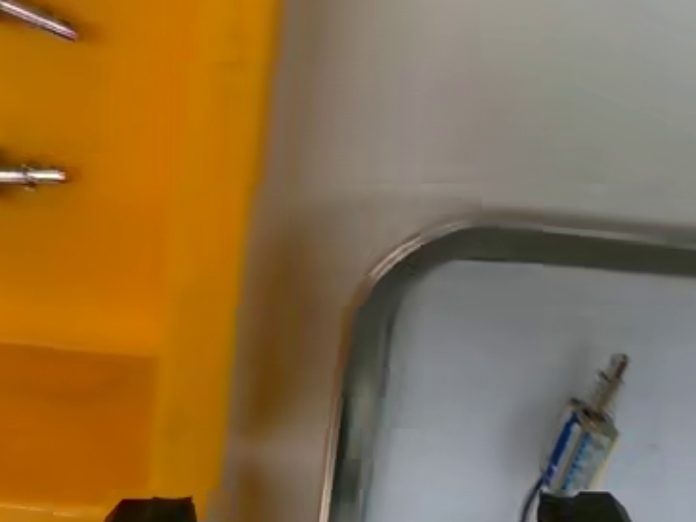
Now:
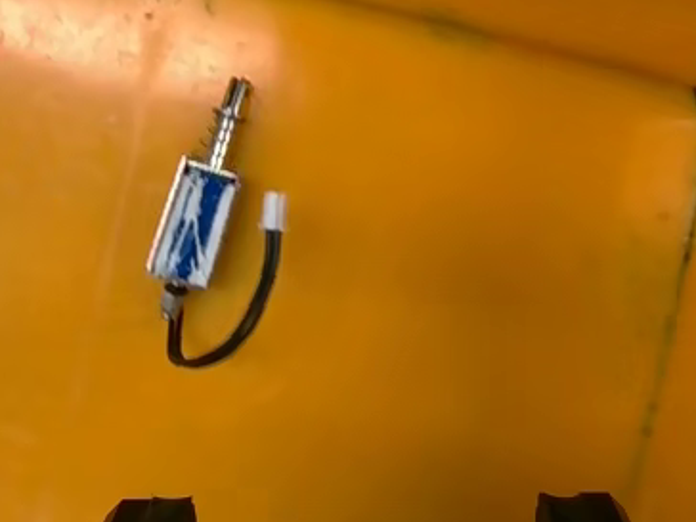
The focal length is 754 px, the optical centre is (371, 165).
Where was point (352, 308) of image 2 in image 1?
out of view
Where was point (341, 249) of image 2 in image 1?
out of view
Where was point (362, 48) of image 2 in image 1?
out of view
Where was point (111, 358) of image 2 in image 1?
out of view
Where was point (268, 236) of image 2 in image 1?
out of view
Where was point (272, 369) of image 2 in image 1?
out of view
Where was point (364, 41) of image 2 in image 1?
out of view
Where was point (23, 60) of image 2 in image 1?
out of view
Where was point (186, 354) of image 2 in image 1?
out of view
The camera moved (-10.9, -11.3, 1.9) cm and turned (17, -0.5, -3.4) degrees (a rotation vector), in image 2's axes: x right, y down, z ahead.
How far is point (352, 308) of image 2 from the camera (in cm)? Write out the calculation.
Match in image 1: out of view, so can't triangulate
Depth ≈ 20.0 cm
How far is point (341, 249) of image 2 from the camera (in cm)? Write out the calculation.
Match in image 1: out of view, so can't triangulate
Depth ≈ 20.0 cm
